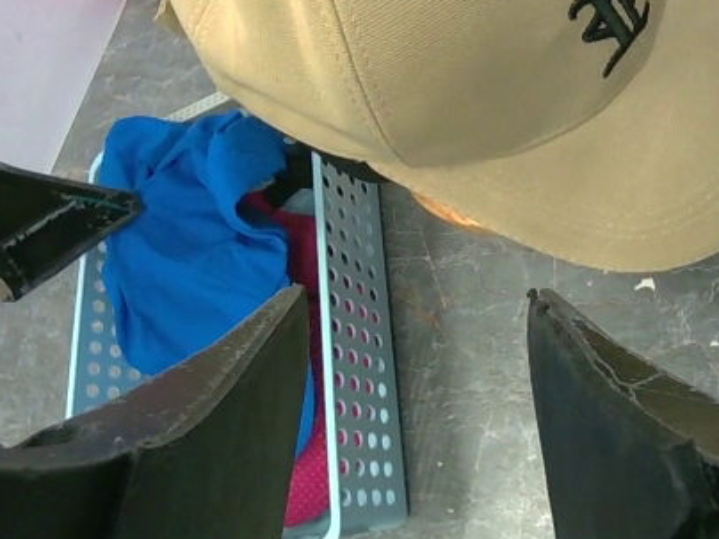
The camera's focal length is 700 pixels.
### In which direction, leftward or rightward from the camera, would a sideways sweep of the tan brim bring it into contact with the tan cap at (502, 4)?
leftward

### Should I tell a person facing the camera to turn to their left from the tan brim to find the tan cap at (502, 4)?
no

